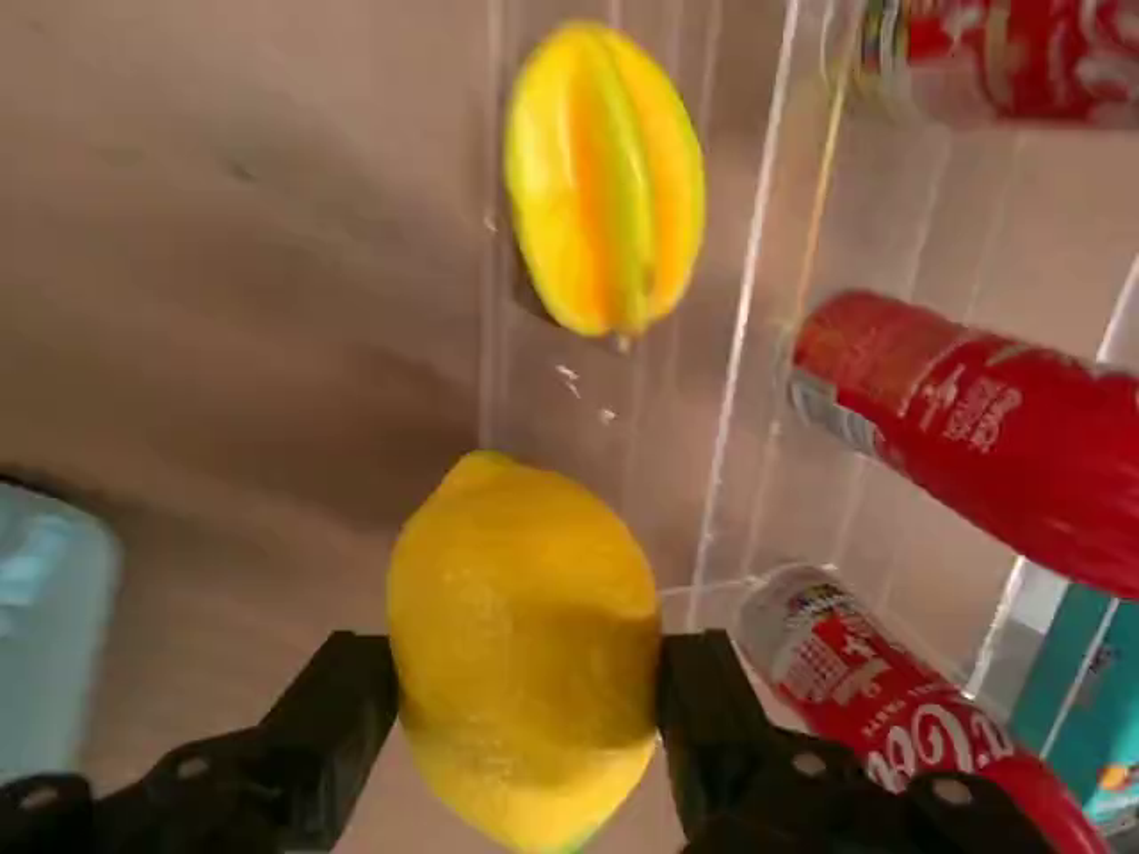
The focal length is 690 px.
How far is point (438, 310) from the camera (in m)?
0.280
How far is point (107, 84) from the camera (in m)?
0.216
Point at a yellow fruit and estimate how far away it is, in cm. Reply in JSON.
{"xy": [602, 150], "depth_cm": 21.6}
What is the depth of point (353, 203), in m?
0.253
